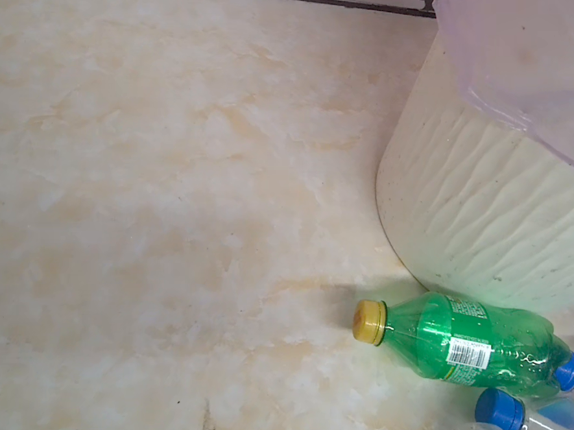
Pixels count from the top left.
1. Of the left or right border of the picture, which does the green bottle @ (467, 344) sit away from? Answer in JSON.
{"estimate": "left"}
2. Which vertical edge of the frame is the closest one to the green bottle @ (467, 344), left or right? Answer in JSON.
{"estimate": "right"}
